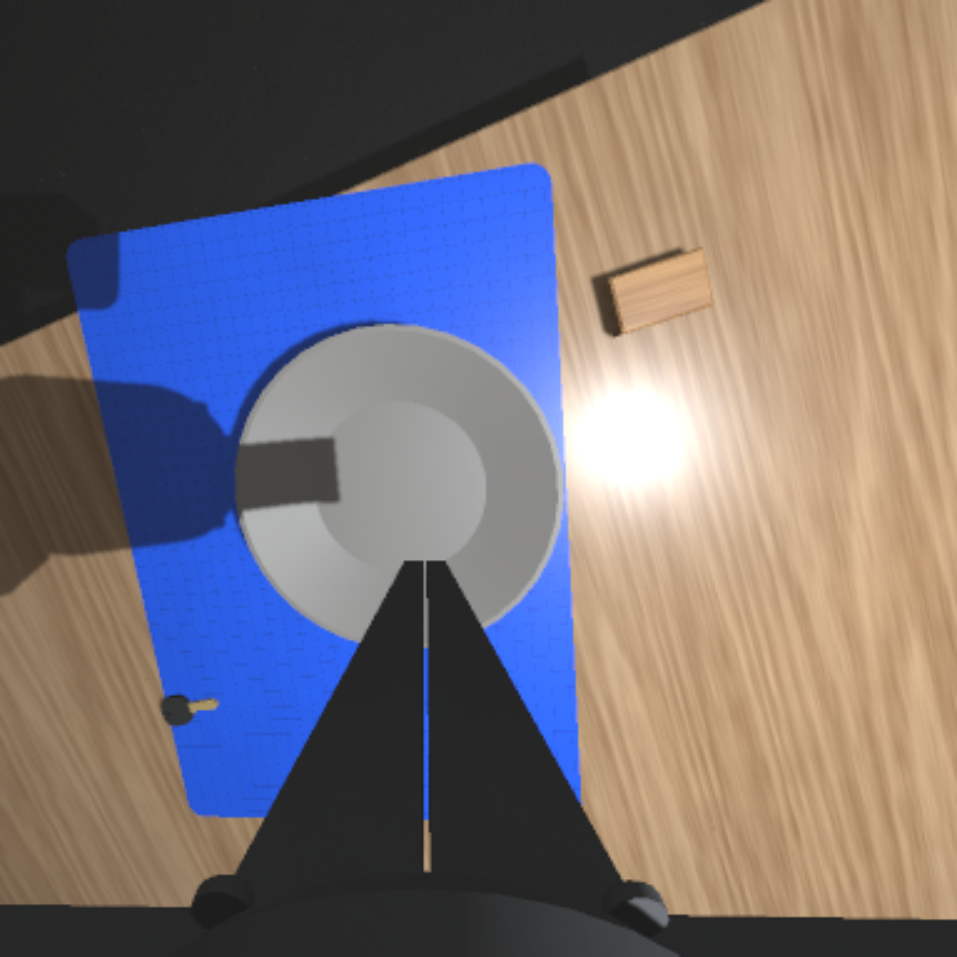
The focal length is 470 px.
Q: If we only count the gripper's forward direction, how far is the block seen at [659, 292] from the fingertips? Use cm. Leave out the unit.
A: 12
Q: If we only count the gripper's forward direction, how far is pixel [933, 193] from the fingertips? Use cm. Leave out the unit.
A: 12
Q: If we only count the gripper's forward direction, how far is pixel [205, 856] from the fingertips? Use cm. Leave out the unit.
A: 12
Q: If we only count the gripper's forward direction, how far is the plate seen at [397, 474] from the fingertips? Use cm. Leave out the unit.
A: 13
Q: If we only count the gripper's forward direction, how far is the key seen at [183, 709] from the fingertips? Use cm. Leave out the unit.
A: 13
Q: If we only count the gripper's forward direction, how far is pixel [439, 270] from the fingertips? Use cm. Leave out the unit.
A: 14
